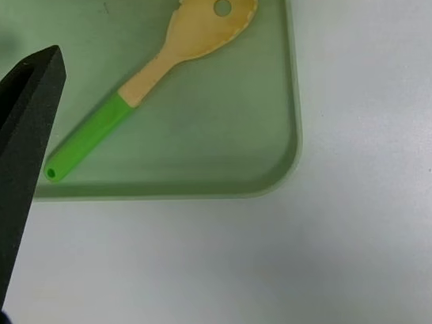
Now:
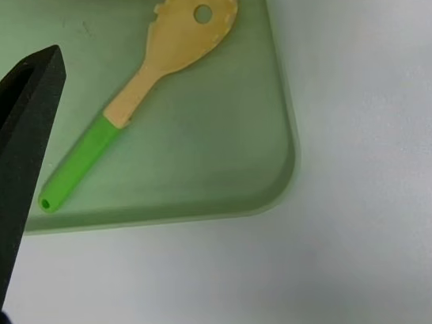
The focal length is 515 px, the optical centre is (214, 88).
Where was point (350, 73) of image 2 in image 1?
[355, 74]
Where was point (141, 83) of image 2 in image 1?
[158, 66]
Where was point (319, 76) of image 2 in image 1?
[325, 74]
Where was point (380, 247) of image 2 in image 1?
[365, 233]
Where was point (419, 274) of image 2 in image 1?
[397, 259]
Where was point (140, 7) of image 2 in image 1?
out of view
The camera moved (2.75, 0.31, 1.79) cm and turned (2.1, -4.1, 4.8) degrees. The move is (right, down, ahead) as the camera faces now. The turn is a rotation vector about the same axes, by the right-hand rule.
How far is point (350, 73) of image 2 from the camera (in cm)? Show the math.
In image 1: (355, 74)
Lens distortion: small
Without the rotation = (355, 74) rotated by (-2.1, 4.1, -4.8) degrees = (394, 79)
Shift in x = 394 − 350 = 44 px
Pixels from centre = 394 − 214 = 180 px
Depth = (focal length × move right − pixels from centre × move ahead) ÷ shift = (515 × 2.75 − 180 × 1.79) ÷ 44 = (1416.25 − 322.2) ÷ 44 = 1094.05 ÷ 44 = 24.9 cm
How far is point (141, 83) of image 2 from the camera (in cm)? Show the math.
In image 1: (158, 66)
Lens distortion: small
Without the rotation = (158, 66) rotated by (-2.1, 4.1, -4.8) degrees = (194, 88)
Shift in x = 194 − 141 = 53 px
Pixels from centre = 194 − 214 = -20 px
Depth = (focal length × move right − pixels from centre × move ahead) ÷ shift = (515 × 2.75 − (-20) × 1.79) ÷ 53 = (1416.25 − (-35.8)) ÷ 53 = 1452.05 ÷ 53 = 27.4 cm
